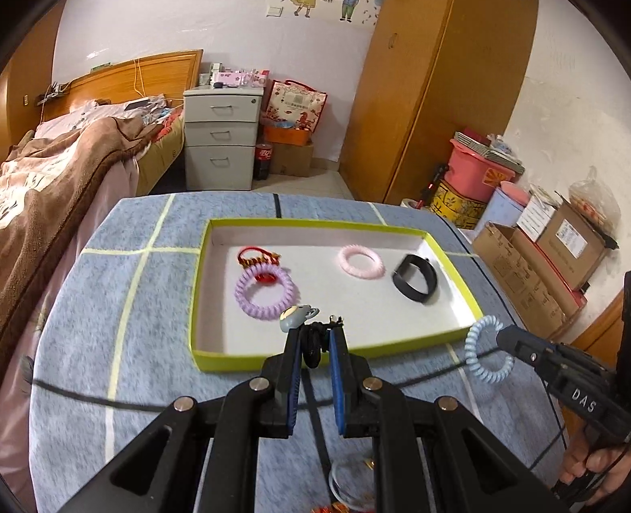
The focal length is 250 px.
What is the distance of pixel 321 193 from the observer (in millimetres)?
1492

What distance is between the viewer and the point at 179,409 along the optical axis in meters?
0.055

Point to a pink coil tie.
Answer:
(362, 261)

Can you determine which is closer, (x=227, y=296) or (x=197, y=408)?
(x=197, y=408)

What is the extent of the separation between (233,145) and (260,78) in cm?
48.4

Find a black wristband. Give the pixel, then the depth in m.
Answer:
[415,278], 0.282 m

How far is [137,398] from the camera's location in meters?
0.122

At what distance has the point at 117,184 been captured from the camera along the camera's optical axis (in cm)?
49.9

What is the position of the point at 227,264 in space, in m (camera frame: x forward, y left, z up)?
(0.239, 0.089, -0.008)

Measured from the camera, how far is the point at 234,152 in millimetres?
1164

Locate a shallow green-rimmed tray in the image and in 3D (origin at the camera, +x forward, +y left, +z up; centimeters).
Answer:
(199, 276), at (18.7, 9.5, -1.6)

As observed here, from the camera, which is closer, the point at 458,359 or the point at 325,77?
the point at 458,359

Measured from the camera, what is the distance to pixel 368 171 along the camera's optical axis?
50.00 inches

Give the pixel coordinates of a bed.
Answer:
[56, 168]

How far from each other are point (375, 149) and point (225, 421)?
1312 millimetres

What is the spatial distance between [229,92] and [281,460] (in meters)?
1.274

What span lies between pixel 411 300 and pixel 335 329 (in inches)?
6.79

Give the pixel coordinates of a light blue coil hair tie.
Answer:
(485,349)

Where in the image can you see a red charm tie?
[256, 258]

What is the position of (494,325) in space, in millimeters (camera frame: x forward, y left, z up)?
(155, -144, -52)

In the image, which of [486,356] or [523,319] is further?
[523,319]

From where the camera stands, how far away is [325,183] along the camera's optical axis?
161.2 centimetres

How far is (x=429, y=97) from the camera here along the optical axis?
2.537ft
